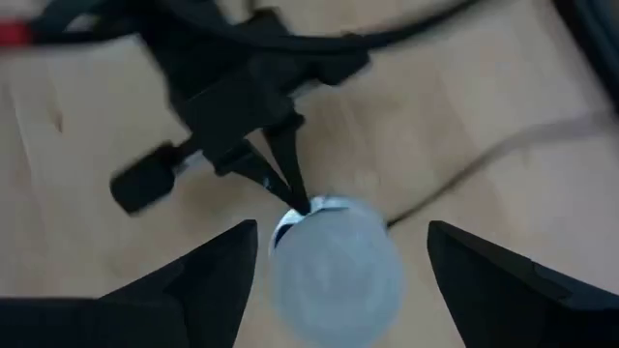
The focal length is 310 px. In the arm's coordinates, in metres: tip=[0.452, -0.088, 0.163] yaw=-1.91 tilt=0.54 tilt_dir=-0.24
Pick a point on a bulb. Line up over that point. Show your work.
Bulb: pixel (337, 273)
Going straight down, the gripper lands at: (341, 229)
Offset right in the picture ≈ -0.002 m
Offset up in the picture ≈ -0.018 m
Picture right, in the arm's axes = (cos(yaw), sin(yaw)) = (cos(-1.91), sin(-1.91)) = (-0.333, -0.943)
Picture up, in the arm's axes = (-sin(yaw), cos(yaw)) = (0.943, -0.333)
Move = offset right × picture right + offset up × picture up = -0.002 × (-0.333, -0.943) + (-0.018) × (0.943, -0.333) = (-0.016, 0.008) m
Goal = tip + move = (0.452, -0.088) + (-0.016, 0.008) = (0.436, -0.080) m
Distance to move = √((-0.016)² + 0.008²) = 0.018 m
Already lined up (within 0.02 m)? 0.018 < 0.02, so yes
